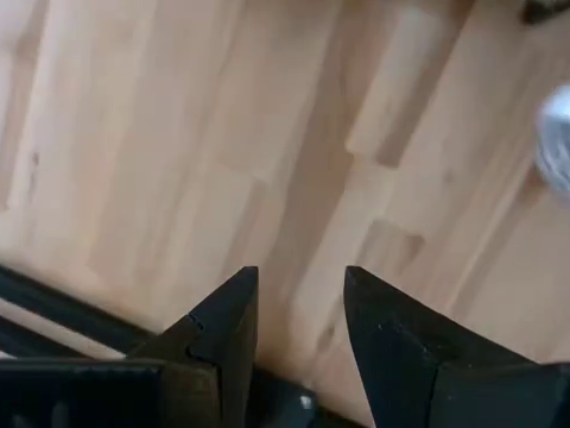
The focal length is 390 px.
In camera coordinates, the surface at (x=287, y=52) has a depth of 11.6 in.
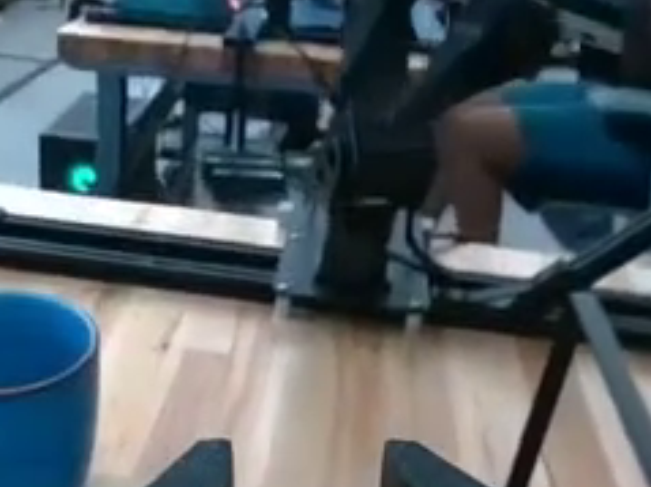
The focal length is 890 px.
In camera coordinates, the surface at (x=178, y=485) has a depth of 3.4 in.
